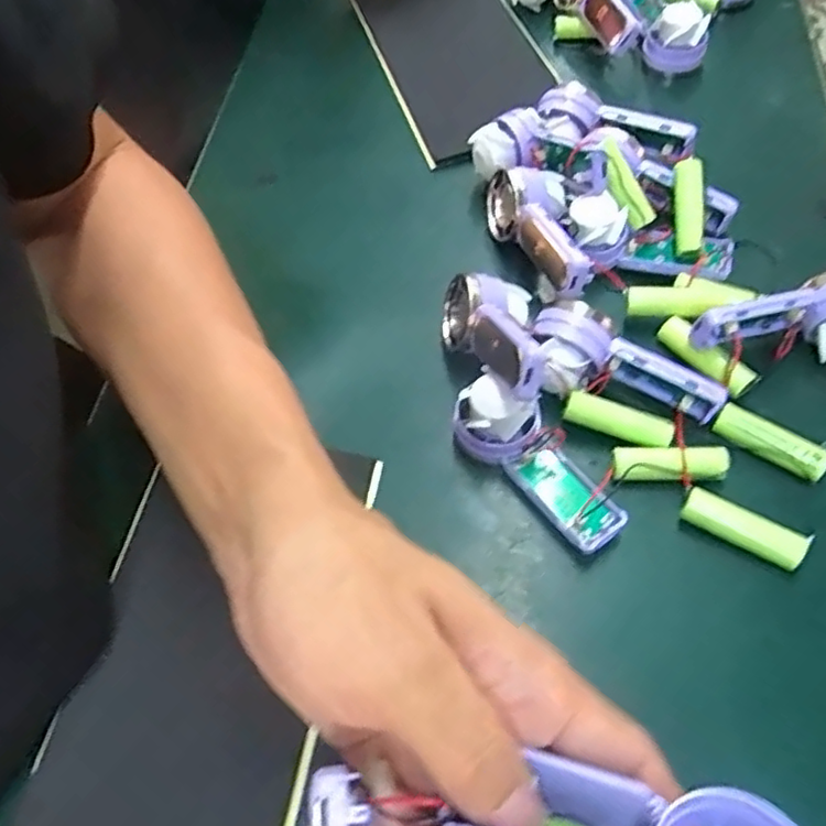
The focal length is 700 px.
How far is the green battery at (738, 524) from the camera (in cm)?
30.2
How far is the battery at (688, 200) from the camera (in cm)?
37.7
